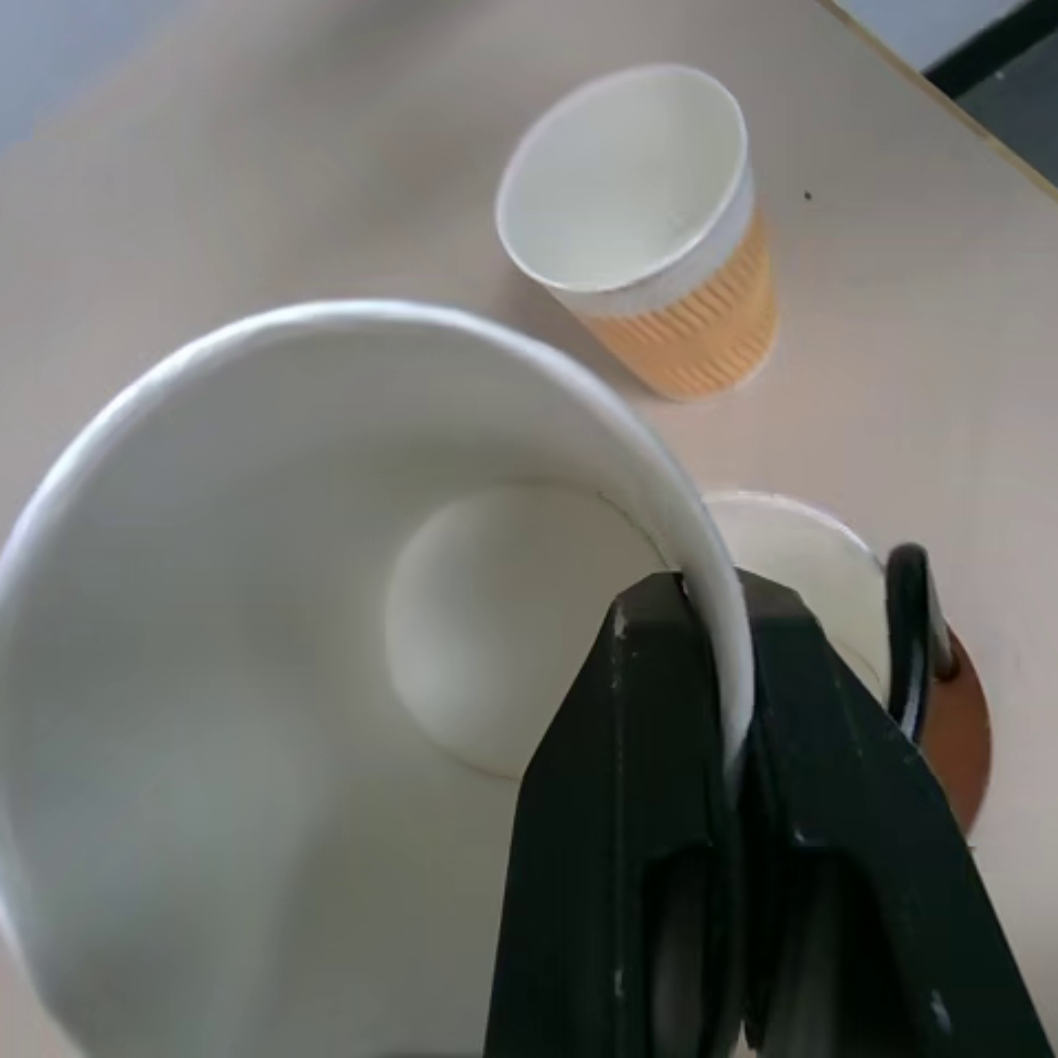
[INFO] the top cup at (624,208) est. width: 6.9cm.
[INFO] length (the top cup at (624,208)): 9.7cm.
